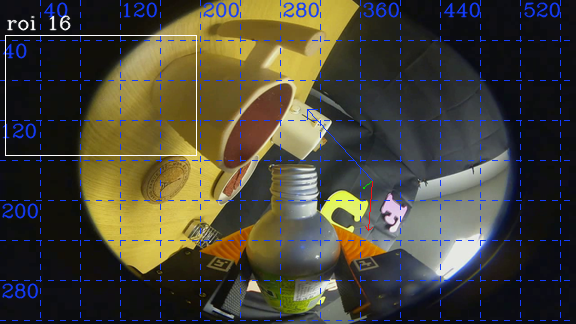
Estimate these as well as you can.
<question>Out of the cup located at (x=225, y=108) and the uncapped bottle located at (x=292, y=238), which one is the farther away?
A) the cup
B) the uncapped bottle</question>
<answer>B</answer>
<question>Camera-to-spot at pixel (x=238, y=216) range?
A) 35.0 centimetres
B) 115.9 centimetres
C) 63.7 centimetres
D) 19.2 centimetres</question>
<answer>C</answer>
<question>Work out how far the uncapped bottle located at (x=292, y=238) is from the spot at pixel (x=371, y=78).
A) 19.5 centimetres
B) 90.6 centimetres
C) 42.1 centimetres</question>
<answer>B</answer>
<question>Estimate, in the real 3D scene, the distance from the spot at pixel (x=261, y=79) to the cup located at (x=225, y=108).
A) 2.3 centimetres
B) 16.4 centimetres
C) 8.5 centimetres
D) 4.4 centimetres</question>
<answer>A</answer>
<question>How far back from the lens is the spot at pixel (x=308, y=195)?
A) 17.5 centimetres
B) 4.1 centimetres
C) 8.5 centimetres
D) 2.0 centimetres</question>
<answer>C</answer>
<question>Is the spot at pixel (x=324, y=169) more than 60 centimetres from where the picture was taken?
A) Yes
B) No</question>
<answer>A</answer>
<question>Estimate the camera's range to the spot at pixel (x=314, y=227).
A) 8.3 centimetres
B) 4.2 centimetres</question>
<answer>A</answer>
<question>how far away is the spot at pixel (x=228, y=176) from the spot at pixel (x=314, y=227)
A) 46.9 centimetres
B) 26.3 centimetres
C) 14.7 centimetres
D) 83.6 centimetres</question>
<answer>B</answer>
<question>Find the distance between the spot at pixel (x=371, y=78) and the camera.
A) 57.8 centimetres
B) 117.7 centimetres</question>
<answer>A</answer>
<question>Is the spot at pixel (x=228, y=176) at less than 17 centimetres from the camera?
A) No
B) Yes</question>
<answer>A</answer>
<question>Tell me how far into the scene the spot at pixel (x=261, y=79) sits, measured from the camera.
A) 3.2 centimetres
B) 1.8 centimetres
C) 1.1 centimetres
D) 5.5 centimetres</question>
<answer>D</answer>
